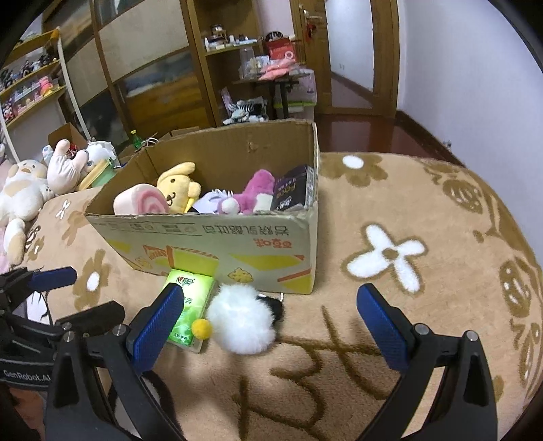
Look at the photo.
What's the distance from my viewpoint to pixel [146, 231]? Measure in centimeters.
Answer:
The camera is 15.5 centimeters from pixel [146, 231].
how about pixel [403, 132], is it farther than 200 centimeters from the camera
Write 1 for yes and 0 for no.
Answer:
0
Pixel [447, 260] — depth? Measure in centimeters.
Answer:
I'd estimate 17.3 centimeters.
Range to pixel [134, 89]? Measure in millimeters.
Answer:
Depth: 1007 millimeters.
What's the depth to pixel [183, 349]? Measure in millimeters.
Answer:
166 millimeters.
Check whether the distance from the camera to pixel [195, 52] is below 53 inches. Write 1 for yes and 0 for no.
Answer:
1
